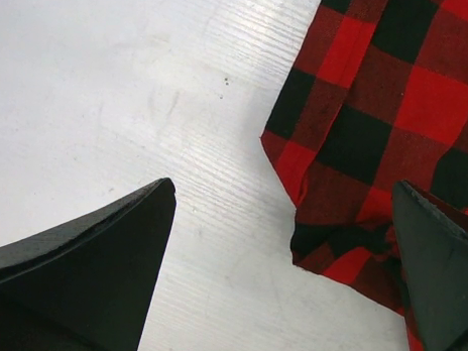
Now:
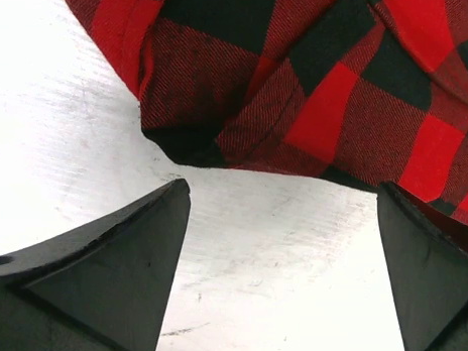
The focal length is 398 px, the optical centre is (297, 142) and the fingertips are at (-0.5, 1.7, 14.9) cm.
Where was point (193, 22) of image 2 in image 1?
[332, 164]
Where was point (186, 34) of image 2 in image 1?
[327, 171]
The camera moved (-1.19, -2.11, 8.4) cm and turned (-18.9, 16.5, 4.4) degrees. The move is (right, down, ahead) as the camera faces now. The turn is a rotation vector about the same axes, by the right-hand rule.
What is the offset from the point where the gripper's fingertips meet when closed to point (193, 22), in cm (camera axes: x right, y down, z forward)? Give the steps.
In image 1: (332, 164)
Lens distortion: small
Without the rotation = (332, 164) rotated by (18.9, -16.5, -4.4) degrees = (211, 30)
Parallax in x = 211 - 193 = 18 px
Pixels from centre = 211 - 297 = -86 px
Depth = (focal length * move right - pixels from centre * move ahead) / parallax = (398 * (-1.19) - (-86) * 8.4) / 18 = (-473.62 - (-722.4)) / 18 = 248.78 / 18 = 13.8 cm
Right of the camera = (x - centre x) * depth / focal length = (193 - 297) * 13.8 / 398 = -3.6 cm
Down from the camera = (y - centre y) * depth / focal length = (22 - 142) * 13.8 / 398 = -4.2 cm
Offset = (right, down, depth) - fingertips = (-3.6, -4.2, 13.8) - (-0.5, 1.7, 14.9) = (-3.1, -5.9, -1.1) cm
Between the fingers? no
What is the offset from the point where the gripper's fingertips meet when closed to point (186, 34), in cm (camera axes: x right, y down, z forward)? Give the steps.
In image 1: (327, 171)
Lens distortion: small
Without the rotation = (327, 171) rotated by (18.9, -16.5, -4.4) degrees = (206, 38)
Parallax in x = 206 - 186 = 20 px
Pixels from centre = 206 - 297 = -91 px
Depth = (focal length * move right - pixels from centre * move ahead) / parallax = (398 * (-1.19) - (-91) * 8.4) / 20 = (-473.62 - (-764.4)) / 20 = 290.78 / 20 = 14.5 cm
Right of the camera = (x - centre x) * depth / focal length = (186 - 297) * 14.5 / 398 = -4.0 cm
Down from the camera = (y - centre y) * depth / focal length = (34 - 142) * 14.5 / 398 = -3.9 cm
Offset = (right, down, depth) - fingertips = (-4.0, -3.9, 14.5) - (-0.5, 1.7, 14.9) = (-3.5, -5.6, -0.4) cm
Between the fingers? no
